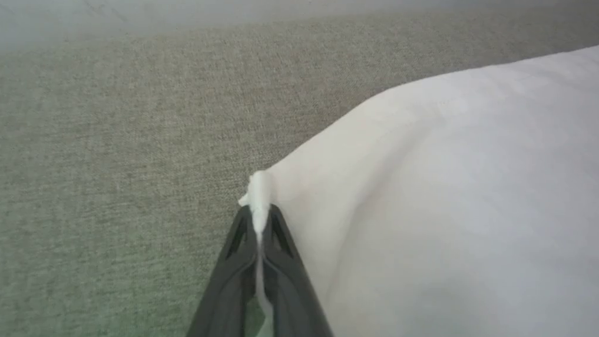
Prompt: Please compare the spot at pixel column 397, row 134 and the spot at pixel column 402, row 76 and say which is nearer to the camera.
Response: the spot at pixel column 397, row 134

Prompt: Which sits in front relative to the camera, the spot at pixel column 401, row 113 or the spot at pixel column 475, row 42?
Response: the spot at pixel column 401, row 113

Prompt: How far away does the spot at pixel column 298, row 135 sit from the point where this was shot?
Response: 13.4 cm

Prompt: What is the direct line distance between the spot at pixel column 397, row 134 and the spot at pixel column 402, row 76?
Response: 4.5 cm

